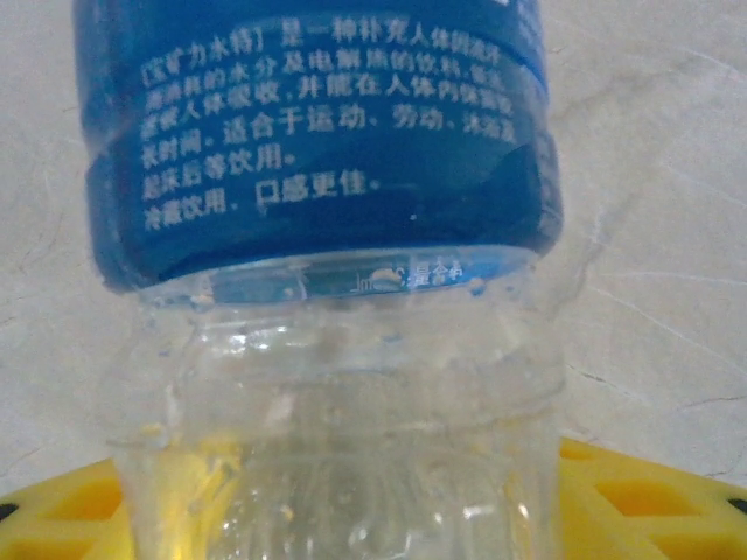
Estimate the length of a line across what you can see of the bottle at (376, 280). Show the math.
True span ~ 9.1 cm
Opposite edges: (104, 280), (531, 280)
Apparent span = 531 - 104 = 427 px
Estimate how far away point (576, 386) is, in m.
0.103
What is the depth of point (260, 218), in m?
0.061
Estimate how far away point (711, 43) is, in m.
0.119
